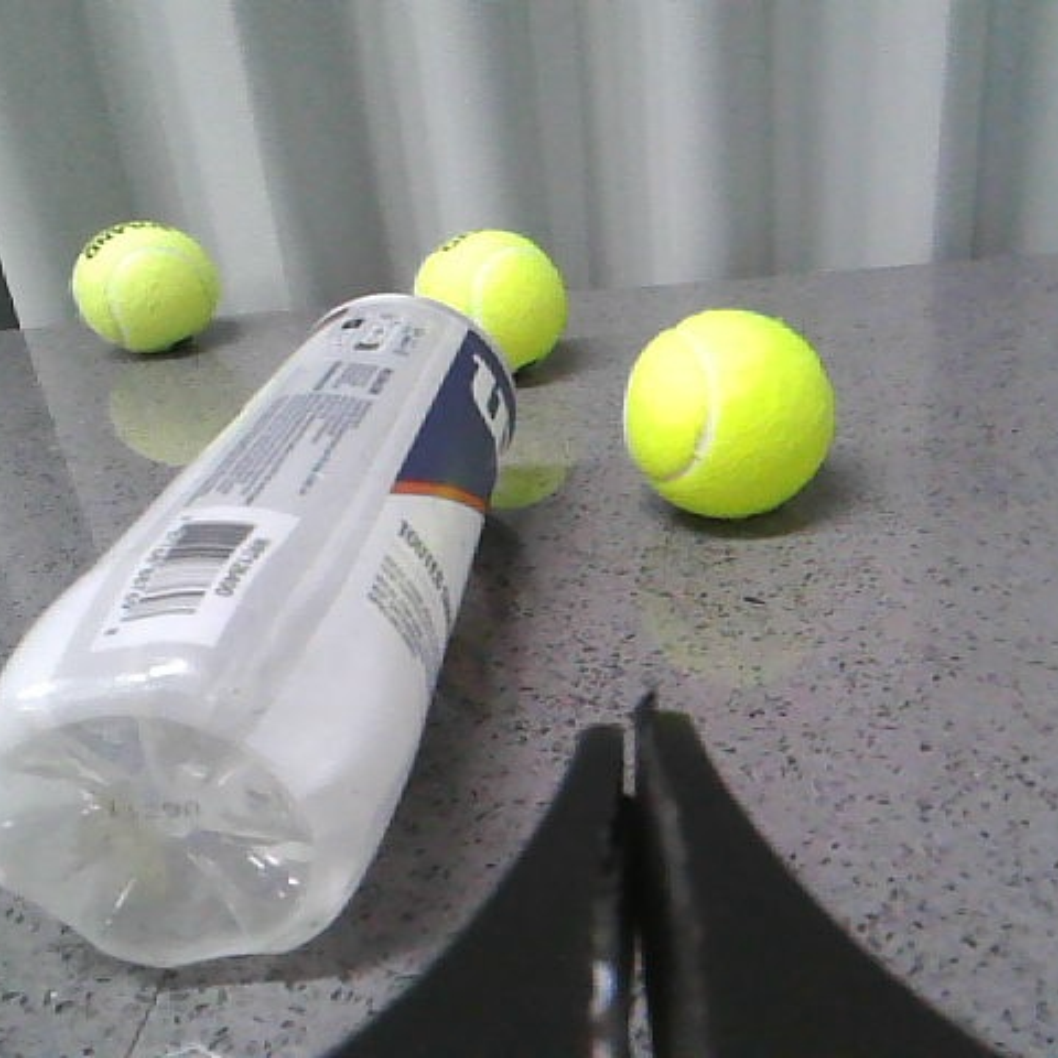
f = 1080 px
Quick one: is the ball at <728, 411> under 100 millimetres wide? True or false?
True
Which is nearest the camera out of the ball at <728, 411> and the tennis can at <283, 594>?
Looks like the tennis can.
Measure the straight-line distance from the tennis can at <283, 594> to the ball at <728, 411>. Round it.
About 16 centimetres, straight-line.
